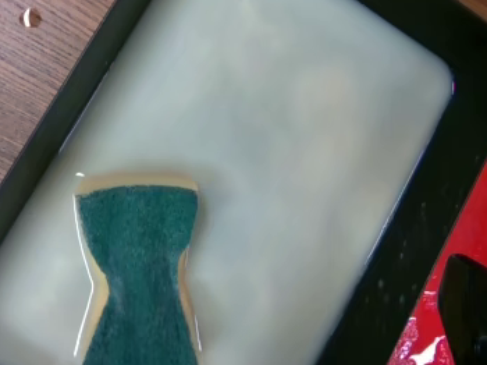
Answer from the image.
- fingertip-to-green sponge at (135, 211) lateral offset: 34 millimeters to the left
- the green sponge at (135, 211) distance along gripper axis: 88 millimeters
